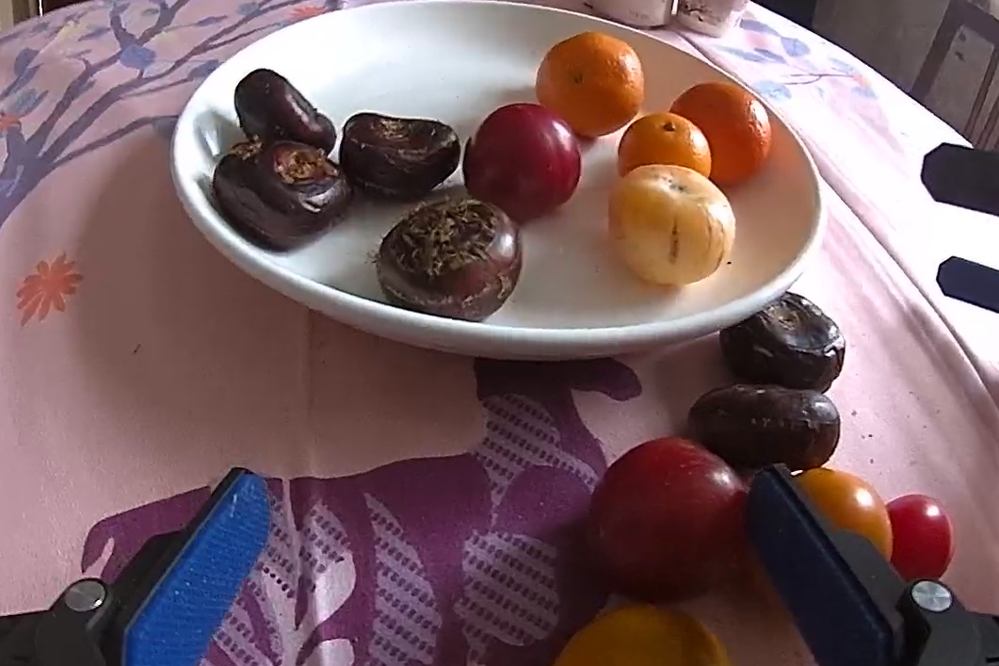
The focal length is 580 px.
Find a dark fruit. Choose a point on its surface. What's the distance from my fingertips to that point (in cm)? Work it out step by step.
Where the fingertips would meet: pixel (503, 464), depth ≈ 13.1 cm
Dark fruit: pixel (452, 257), depth ≈ 15.0 cm
Forward = object depth - fingertip depth = 15.0 - 13.1 = 1.9 cm
Right of the fingertips ≈ -1.3 cm
Down from the fingertips ≈ -4.9 cm
Total distance = √(forward² + right² + down²) = √(1.9² + (-1.3)² + (-4.9)²) = 5.4 cm
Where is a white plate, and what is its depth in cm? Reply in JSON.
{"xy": [446, 61], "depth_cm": 28.9}
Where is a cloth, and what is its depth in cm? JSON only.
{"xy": [7, 350], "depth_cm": 14.7}
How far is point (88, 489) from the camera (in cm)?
12.4
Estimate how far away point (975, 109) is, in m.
0.629
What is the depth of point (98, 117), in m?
0.249
